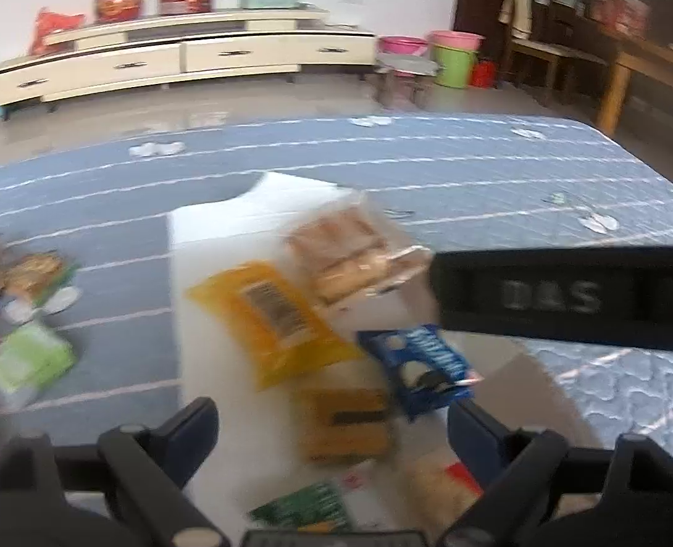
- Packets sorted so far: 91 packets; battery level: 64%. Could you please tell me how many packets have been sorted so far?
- So far, 91 packets have been sorted.
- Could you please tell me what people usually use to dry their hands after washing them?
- A towel.
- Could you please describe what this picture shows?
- Small wrapped packets lie on a pale sheet over a striped quilted surface, with dark gripper parts in front and a low cabinet with drawers in the background.
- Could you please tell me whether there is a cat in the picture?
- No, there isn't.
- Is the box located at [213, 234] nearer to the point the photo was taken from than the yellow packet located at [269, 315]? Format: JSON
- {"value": false}
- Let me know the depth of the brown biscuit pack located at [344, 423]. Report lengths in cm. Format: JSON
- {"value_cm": 23.2}
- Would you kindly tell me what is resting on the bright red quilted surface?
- The quilted surface is actually blue-grey with pale stripes, and several small packets are resting on it and on a pale sheet.
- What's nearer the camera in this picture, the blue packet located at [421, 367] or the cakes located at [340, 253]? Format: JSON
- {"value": "blue packet"}
